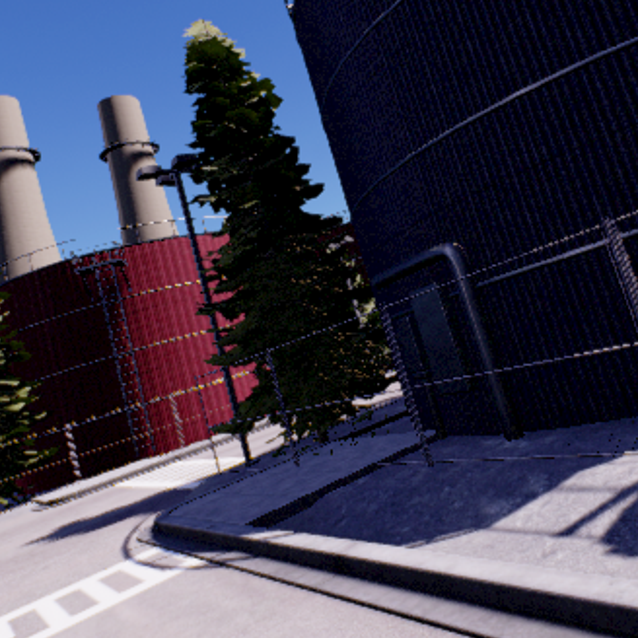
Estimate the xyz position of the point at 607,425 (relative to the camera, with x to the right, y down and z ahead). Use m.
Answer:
(4.95, 1.79, 10.38)

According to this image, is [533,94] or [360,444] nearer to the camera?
[533,94]

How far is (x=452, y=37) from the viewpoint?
1141 centimetres

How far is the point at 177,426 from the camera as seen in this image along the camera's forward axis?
37299 mm

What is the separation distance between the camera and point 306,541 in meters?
9.36

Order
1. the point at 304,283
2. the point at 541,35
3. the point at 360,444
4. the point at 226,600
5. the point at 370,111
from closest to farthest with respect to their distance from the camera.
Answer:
the point at 226,600
the point at 541,35
the point at 370,111
the point at 360,444
the point at 304,283

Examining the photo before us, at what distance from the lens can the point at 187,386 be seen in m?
39.0

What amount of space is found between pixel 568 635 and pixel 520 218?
7.69 m

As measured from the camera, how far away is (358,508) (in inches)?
445

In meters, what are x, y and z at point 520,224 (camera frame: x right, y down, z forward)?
(3.79, -1.77, 11.13)

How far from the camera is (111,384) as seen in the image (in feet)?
126

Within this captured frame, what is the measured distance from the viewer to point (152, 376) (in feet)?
127

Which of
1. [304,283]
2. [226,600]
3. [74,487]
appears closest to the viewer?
[226,600]

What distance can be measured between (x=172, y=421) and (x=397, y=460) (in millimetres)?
26848

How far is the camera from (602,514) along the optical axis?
24.4 ft

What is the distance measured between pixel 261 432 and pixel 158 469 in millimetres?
4815

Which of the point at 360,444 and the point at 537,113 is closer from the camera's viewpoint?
the point at 537,113

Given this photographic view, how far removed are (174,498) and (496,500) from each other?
1304 centimetres

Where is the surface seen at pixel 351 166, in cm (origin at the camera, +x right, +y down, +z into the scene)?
(86, -397, 1571)

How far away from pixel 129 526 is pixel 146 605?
815 centimetres

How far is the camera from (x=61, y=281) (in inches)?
1533

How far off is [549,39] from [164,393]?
3241 centimetres

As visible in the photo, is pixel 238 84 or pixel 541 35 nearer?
pixel 541 35
